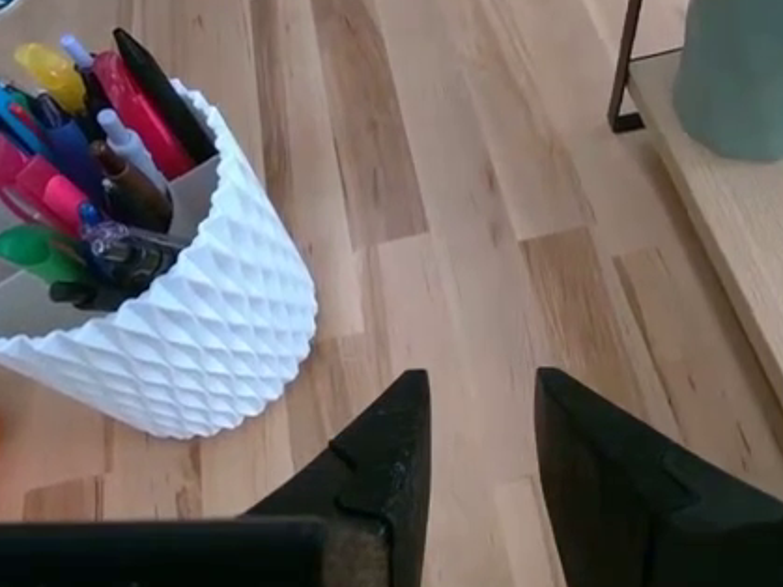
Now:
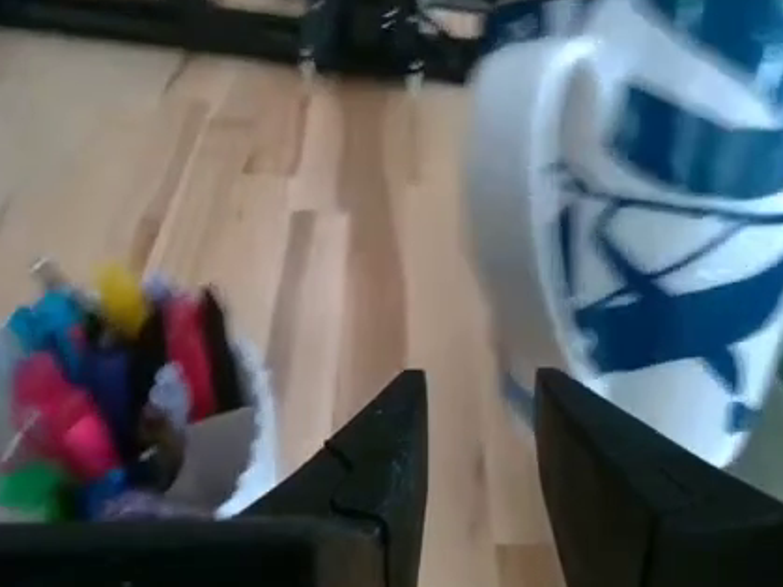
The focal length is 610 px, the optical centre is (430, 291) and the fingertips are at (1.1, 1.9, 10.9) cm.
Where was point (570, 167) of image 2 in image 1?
out of view
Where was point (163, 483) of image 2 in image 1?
[150, 224]
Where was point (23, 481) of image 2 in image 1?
[19, 239]
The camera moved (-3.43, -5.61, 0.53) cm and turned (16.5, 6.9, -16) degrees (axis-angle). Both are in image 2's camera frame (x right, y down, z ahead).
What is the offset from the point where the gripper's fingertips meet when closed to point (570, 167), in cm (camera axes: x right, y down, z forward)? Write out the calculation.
In image 1: out of view, so can't triangulate
Depth: about 11.8 cm
Right of the camera = (x - centre x) * depth / focal length = (570 - 430) * 11.8 / 610 = 2.7 cm
Down from the camera = (y - centre y) * depth / focal length = (167 - 291) * 11.8 / 610 = -2.4 cm
Offset = (right, down, depth) - fingertips = (2.7, -2.4, 11.8) - (1.1, 1.9, 10.9) = (1.6, -4.3, 0.9) cm
Is that point where the fingertips would close? no
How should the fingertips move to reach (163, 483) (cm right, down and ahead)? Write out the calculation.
In image 1: (150, 224)
Lens distortion: small
Corrected for the turn = (150, 224) rotated by (-16.5, -6.9, 16) degrees = (66, 310)
Parallax in y = 310 - 483 = -173 px
Pixels from centre = 310 - 291 = 19 px
Depth = (focal length * move down - pixels from centre * move ahead) / parallax = (610 * (-5.61) - 19 * 0.53) / (-173) = (-3422.1 - 10.07) / (-173) = -3432.17 / (-173) = 19.8 cm
Right of the camera = (x - centre x) * depth / focal length = (163 - 430) * 19.8 / 610 = -8.7 cm
Down from the camera = (y - centre y) * depth / focal length = (483 - 291) * 19.8 / 610 = 6.2 cm
Offset = (right, down, depth) - fingertips = (-8.7, 6.2, 19.8) - (1.1, 1.9, 10.9) = (-9.8, 4.3, 8.9) cm
Is that point where the fingertips would close? no
